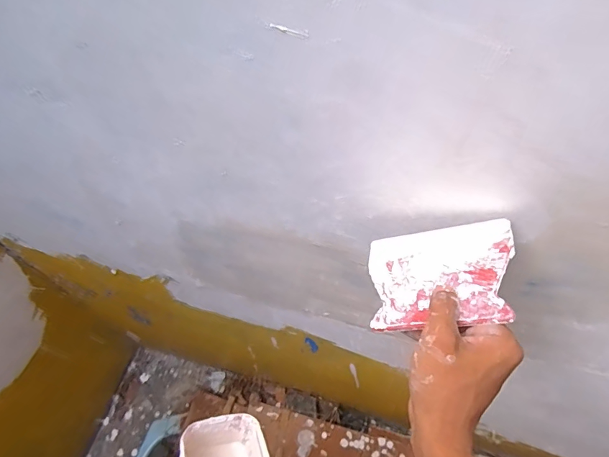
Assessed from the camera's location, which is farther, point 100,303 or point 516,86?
point 100,303

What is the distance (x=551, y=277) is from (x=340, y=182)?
0.797ft

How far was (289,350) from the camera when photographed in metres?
1.211

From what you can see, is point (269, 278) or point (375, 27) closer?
point (375, 27)

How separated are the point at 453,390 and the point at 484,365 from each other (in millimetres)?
28

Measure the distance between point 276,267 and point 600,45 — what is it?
46.9 cm

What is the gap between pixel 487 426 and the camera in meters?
1.003

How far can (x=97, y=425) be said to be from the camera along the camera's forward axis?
1296 millimetres

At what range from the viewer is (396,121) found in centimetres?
31.0

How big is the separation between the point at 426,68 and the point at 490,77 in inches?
1.59

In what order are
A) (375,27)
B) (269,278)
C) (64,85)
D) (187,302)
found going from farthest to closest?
1. (187,302)
2. (269,278)
3. (64,85)
4. (375,27)

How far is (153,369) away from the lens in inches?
56.23

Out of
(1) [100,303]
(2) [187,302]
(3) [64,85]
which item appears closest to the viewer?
(3) [64,85]

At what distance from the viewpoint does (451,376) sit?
26.8 centimetres

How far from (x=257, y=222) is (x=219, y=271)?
0.640 feet

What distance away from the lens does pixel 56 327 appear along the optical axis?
1082 mm

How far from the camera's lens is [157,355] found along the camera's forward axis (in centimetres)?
145.7

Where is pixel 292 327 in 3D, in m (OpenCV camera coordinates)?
(-0.023, 0.198, 0.805)

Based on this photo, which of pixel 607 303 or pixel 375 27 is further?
pixel 607 303

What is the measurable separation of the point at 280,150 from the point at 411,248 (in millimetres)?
153

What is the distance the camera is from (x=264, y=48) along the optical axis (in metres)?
0.298

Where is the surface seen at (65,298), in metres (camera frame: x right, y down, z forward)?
(-0.654, 0.191, 1.104)

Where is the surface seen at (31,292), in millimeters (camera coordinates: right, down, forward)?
(-682, 160, 1010)
